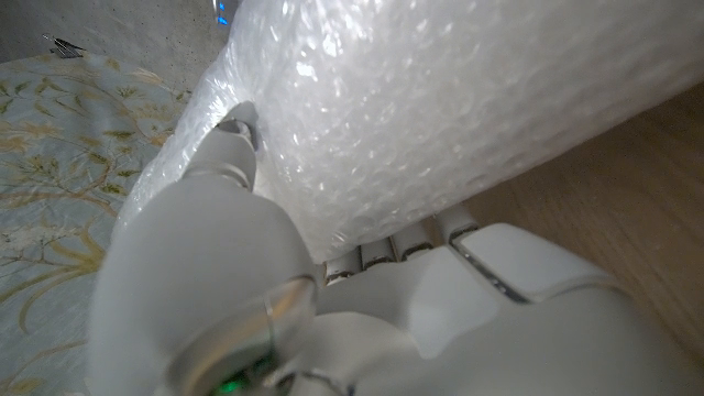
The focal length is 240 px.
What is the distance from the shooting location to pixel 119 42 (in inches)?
33.03

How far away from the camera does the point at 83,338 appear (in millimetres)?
288

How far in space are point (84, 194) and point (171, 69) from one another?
660mm

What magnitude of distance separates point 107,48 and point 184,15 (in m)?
0.360

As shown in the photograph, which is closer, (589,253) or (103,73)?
(589,253)

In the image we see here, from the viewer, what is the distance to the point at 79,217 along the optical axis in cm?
37.3

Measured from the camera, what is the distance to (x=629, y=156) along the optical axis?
113 mm

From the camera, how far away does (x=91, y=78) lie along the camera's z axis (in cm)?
62.5

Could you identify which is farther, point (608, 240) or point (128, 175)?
point (128, 175)

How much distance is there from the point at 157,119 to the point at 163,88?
15.3 centimetres

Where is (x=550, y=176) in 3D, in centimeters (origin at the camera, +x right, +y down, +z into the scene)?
(12.2, -1.6, 14.7)

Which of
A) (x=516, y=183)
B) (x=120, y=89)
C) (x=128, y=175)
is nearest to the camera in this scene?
(x=516, y=183)

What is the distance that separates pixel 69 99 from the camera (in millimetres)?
534

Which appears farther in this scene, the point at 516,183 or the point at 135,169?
the point at 135,169

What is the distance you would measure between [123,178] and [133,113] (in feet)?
0.793

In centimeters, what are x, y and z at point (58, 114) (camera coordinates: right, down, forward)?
(-57.6, -16.5, 48.9)

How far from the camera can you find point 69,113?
50.3cm

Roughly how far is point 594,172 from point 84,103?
847 millimetres

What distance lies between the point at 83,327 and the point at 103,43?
100.7 cm

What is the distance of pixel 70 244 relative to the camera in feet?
1.124

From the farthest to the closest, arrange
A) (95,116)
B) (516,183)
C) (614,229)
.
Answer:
(95,116) > (516,183) > (614,229)

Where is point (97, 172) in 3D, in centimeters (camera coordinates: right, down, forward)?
(-44.8, -5.4, 43.8)

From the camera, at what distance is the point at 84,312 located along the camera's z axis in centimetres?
30.2
